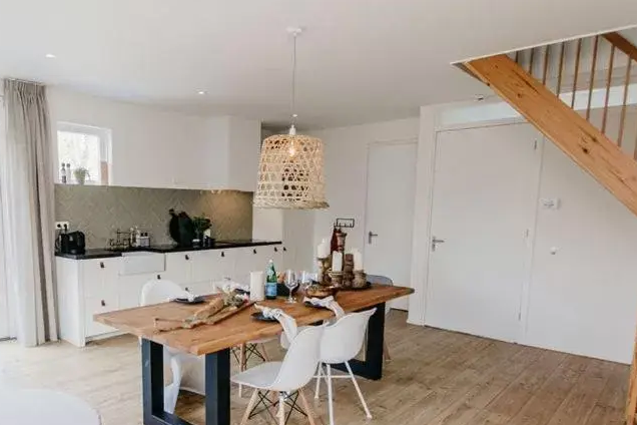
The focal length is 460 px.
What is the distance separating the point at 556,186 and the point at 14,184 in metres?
5.11

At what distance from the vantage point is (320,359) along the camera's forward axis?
2.55m

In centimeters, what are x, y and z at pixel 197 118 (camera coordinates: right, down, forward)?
(-154, -115, 570)

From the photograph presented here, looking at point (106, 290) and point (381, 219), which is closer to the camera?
point (106, 290)

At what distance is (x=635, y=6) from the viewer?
2905 mm

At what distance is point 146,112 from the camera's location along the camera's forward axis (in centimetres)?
507

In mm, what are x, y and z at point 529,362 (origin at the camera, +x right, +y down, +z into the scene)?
(1881, 1382, 4319)

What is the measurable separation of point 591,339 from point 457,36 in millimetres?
3130

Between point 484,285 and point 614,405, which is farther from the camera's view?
point 484,285

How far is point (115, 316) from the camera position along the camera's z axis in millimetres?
2472

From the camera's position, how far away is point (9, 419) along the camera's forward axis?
252cm

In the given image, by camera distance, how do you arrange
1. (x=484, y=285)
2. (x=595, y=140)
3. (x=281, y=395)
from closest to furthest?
1. (x=281, y=395)
2. (x=595, y=140)
3. (x=484, y=285)

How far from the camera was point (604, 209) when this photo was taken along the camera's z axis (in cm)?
450

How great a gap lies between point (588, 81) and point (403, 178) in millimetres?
2209

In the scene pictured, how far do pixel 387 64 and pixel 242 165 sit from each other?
2.63m

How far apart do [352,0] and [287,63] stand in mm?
1148

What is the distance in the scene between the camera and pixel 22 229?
395 cm

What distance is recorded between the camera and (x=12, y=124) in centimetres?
393

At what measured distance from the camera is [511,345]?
484 centimetres

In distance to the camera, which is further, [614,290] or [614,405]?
[614,290]

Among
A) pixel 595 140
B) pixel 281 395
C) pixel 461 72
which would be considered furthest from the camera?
pixel 461 72

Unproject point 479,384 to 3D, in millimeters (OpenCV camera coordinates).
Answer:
(1256, 1383, 3713)

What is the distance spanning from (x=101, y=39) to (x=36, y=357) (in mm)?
2725
